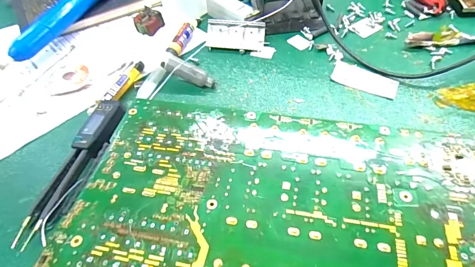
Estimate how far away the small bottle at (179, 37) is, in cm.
40.6
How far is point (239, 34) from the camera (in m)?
0.40
